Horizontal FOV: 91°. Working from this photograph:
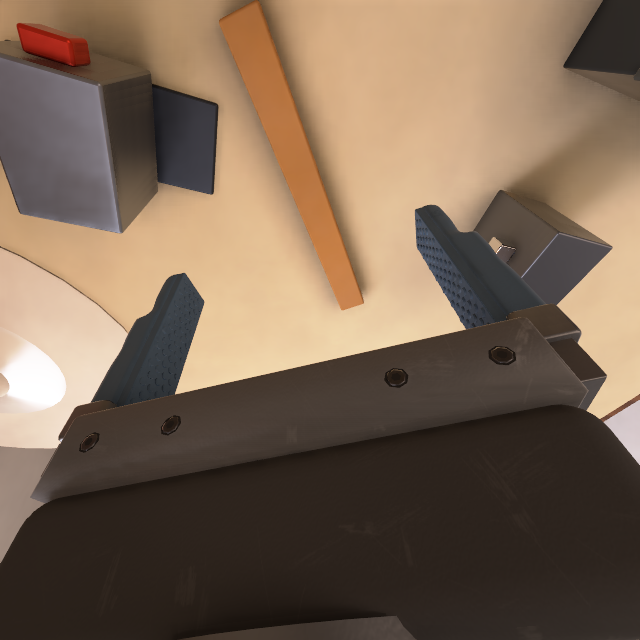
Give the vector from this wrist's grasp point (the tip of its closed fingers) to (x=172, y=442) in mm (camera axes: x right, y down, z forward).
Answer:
(-22, 55, -85)

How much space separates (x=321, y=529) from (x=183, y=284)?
0.423 feet

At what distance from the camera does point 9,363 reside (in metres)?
0.384

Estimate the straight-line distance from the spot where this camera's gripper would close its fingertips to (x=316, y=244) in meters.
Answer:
0.157

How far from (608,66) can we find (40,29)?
33.0 centimetres

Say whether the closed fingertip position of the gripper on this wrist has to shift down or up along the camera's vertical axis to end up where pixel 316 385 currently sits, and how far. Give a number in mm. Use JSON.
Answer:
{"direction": "down", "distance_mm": 44}

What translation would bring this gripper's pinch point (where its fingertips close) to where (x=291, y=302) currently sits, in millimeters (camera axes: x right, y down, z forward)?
(-24, 9, 217)

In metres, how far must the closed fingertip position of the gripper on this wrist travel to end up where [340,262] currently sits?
0.171

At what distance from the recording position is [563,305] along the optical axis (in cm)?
40.5

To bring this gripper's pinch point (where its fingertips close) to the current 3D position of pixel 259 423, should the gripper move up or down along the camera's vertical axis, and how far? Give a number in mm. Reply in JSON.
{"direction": "down", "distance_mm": 51}

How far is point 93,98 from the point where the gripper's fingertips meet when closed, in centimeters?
13.8

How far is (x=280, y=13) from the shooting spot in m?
0.205

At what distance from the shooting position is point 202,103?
0.760 feet

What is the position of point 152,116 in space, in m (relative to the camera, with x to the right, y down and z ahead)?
(-0.124, -0.151, 0.231)

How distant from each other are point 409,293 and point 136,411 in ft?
1.108

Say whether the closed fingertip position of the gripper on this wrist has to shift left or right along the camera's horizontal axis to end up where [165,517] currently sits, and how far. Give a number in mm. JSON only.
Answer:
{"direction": "left", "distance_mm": 17}

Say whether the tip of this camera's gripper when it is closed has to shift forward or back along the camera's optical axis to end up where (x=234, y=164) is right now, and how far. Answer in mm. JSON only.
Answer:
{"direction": "forward", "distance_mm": 112}

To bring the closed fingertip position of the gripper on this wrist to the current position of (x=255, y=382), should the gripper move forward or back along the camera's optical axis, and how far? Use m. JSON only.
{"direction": "back", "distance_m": 0.079}

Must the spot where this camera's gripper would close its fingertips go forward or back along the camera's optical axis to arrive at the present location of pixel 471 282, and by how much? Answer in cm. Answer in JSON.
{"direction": "back", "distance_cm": 5.5}

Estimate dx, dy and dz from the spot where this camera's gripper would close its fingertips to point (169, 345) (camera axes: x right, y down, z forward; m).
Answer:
(-0.051, 0.040, -0.026)
